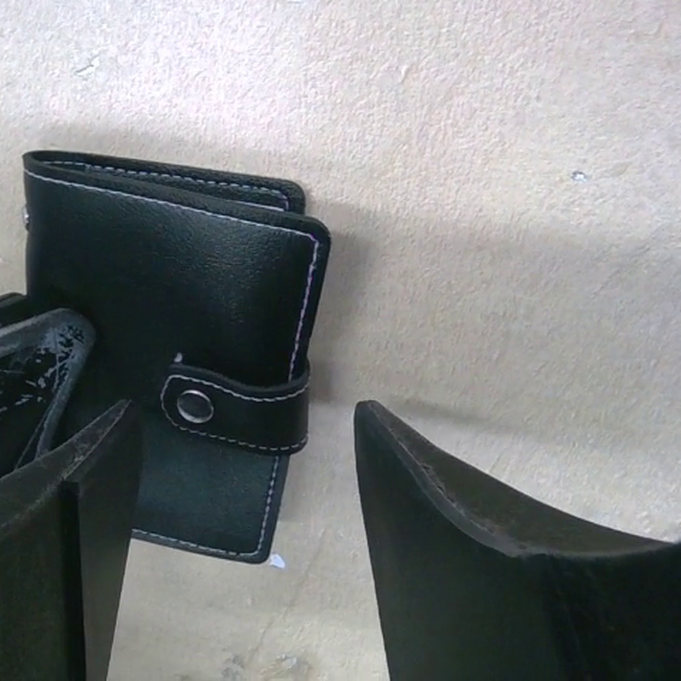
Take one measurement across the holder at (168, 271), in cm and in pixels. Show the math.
Real span ≈ 10.6 cm
Edges: (137, 538), (181, 166)
Span in pixels = sqrt((181 - 137)^2 + (538 - 166)^2) = 375 px
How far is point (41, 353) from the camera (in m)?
0.152
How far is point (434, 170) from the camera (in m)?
0.141
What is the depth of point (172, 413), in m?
0.155
